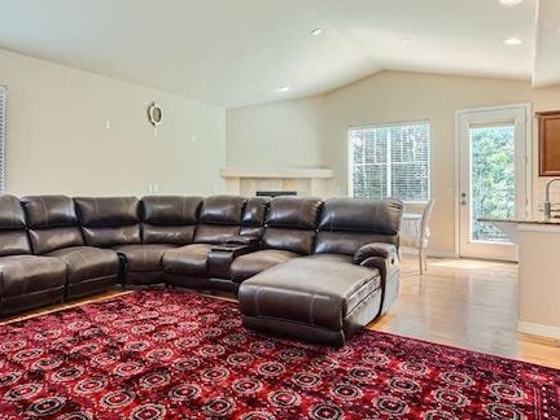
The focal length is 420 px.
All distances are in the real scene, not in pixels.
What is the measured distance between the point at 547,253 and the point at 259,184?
207 inches

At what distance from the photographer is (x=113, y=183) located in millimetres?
5807

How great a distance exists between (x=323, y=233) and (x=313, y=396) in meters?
2.25

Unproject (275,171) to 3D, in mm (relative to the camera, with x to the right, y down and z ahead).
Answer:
(-111, -717, 7759)

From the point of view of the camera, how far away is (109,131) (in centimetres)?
570

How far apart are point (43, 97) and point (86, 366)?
3.74 m

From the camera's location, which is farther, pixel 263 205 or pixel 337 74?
pixel 337 74

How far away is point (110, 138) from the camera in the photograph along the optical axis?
18.8ft

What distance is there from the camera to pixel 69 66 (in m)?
5.07

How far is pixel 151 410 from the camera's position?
206 centimetres

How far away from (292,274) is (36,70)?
405 centimetres

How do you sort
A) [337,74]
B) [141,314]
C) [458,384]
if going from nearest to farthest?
[458,384] → [141,314] → [337,74]

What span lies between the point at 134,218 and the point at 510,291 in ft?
14.3

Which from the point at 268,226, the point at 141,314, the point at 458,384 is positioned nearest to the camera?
the point at 458,384

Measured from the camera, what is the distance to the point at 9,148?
453 centimetres

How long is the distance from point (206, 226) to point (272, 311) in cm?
233

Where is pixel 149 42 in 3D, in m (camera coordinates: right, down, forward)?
(-1.60, -2.05, 4.87)

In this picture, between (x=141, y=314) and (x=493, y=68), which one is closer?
(x=141, y=314)

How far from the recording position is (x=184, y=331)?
3.19 m

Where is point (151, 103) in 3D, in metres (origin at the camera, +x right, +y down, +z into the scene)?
(-2.05, -1.69, 6.34)

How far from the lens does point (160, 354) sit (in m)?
2.73

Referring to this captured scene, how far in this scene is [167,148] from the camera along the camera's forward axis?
670 centimetres

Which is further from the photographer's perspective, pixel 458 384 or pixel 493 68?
pixel 493 68
